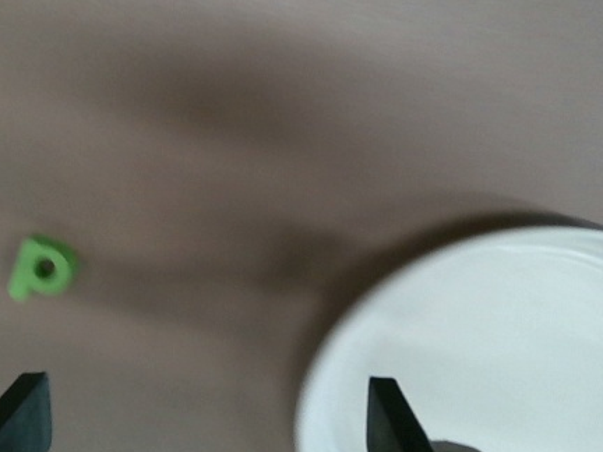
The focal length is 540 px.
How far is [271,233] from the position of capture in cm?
24.2

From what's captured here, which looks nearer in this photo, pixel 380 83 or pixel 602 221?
pixel 380 83

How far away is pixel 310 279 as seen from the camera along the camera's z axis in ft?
0.822

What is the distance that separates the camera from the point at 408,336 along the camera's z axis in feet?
0.843

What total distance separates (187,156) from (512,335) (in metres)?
0.168

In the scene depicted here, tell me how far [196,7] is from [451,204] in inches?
5.31

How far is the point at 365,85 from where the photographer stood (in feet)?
0.720

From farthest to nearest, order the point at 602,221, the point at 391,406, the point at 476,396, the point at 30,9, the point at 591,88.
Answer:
the point at 476,396 → the point at 602,221 → the point at 591,88 → the point at 30,9 → the point at 391,406

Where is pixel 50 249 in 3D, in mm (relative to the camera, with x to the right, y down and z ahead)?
(-113, 11, 235)

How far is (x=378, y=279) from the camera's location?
0.825 ft

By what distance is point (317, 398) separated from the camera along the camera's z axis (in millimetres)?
251

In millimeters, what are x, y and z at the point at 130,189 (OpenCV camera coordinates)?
(-75, -16, 232)

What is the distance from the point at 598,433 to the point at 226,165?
22.3cm

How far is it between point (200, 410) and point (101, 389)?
5.1 centimetres

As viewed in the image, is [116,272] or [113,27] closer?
[113,27]

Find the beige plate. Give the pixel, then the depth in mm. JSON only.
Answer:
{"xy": [525, 373], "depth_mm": 268}

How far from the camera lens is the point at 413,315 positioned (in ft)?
0.829

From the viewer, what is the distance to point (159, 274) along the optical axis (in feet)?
0.811
